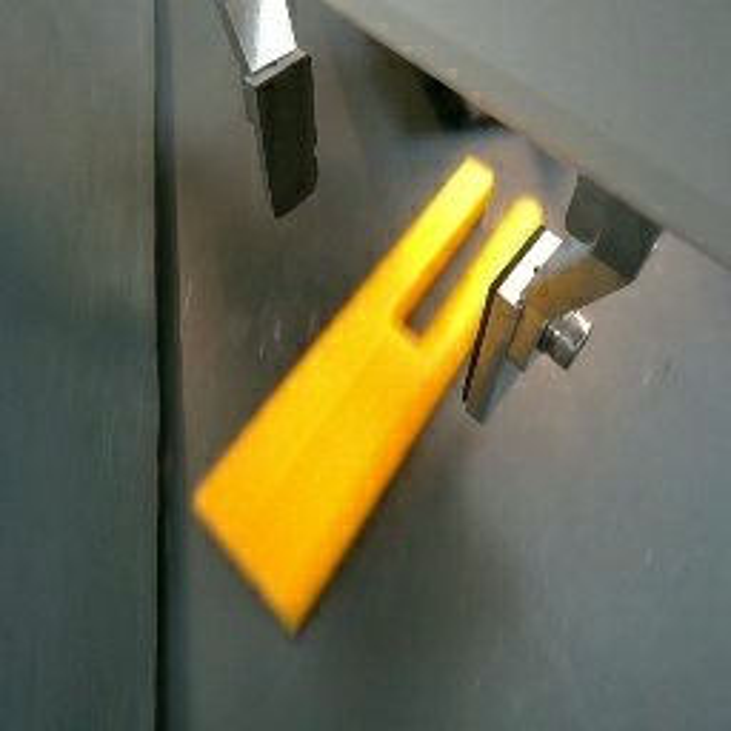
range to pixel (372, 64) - 9.6 inches
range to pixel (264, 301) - 6.8 inches
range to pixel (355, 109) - 8.9 inches
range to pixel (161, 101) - 8.8 inches
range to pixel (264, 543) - 4.7 inches
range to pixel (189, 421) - 5.9 inches
